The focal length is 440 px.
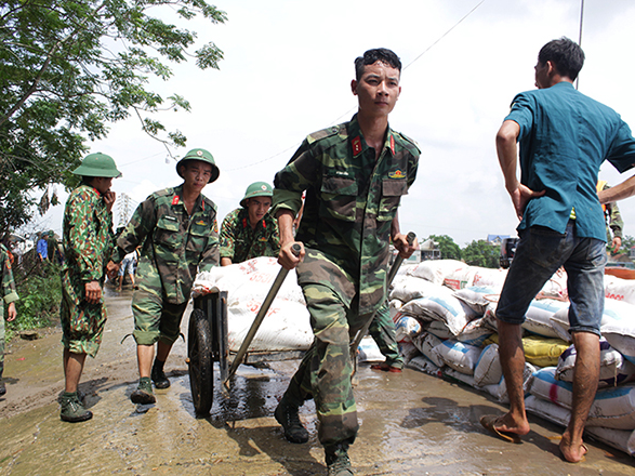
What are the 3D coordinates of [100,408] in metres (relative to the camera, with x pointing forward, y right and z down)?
(3.19, -1.58, 1.24)

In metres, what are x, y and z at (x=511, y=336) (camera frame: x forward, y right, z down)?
(2.44, 1.08, 0.55)

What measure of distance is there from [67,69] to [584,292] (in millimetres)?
9458

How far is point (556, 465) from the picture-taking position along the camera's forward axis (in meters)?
2.13

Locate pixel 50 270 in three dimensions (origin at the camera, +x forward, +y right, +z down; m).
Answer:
(9.58, -5.82, 0.72)

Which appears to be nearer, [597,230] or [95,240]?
[597,230]

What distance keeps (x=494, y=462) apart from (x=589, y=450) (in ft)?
1.93

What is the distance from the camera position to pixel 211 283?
311 centimetres

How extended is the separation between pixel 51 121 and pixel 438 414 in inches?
357

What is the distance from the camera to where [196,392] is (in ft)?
9.56

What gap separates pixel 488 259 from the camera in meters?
64.4

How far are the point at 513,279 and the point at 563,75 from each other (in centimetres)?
119

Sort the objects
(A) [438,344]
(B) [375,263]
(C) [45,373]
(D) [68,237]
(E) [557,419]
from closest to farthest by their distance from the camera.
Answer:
(B) [375,263]
(E) [557,419]
(D) [68,237]
(A) [438,344]
(C) [45,373]

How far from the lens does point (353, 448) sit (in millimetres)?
2348

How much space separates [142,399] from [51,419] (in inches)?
27.9

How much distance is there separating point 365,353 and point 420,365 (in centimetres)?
56

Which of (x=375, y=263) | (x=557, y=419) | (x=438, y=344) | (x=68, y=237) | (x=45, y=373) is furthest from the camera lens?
(x=45, y=373)

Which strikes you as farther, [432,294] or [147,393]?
[432,294]

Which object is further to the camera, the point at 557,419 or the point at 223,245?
the point at 223,245

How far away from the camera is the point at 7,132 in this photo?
28.2 ft

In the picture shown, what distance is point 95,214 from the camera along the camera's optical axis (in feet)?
10.6

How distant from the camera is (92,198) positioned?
3219 millimetres

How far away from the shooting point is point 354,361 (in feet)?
8.96
